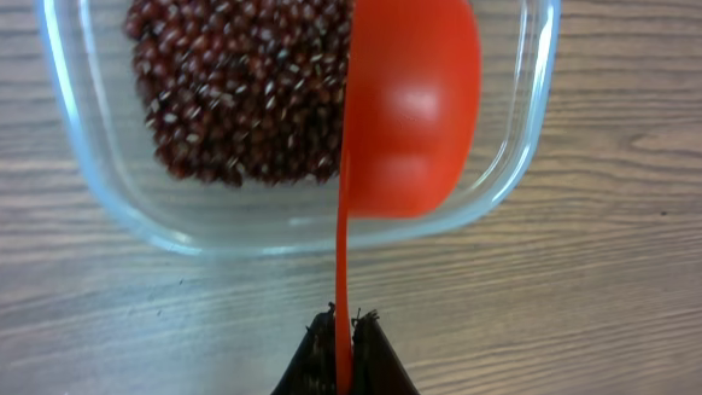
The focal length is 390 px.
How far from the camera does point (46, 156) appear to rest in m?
0.177

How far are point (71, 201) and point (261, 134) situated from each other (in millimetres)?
103

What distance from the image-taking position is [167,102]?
5.69 inches

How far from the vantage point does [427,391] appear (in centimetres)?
30.1

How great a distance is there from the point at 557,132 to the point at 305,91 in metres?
0.165

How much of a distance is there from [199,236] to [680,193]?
13.30 inches

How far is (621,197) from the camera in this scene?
0.901 ft

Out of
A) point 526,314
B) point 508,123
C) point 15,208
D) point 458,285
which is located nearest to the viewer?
point 15,208

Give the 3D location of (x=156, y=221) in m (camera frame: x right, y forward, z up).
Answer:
(-0.100, 0.201, -0.012)

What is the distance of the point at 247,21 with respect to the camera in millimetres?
147

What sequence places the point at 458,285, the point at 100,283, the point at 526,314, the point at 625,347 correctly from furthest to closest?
the point at 625,347 > the point at 526,314 > the point at 458,285 > the point at 100,283

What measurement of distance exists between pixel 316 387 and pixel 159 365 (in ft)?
0.710

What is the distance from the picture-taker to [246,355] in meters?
0.248

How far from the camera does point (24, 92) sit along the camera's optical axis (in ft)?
0.545

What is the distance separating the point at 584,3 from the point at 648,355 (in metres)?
0.327

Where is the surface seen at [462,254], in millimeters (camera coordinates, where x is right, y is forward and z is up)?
(74, 259, -37)

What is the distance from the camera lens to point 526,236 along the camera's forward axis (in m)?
0.266

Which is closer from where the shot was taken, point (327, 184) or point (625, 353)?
point (327, 184)

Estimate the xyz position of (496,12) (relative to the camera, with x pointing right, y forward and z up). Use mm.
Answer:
(76, 202, 97)

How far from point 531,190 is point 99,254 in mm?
254

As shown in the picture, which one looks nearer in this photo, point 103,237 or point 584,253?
point 103,237

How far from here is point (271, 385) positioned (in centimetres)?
26.2

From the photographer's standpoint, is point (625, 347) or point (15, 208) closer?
point (15, 208)
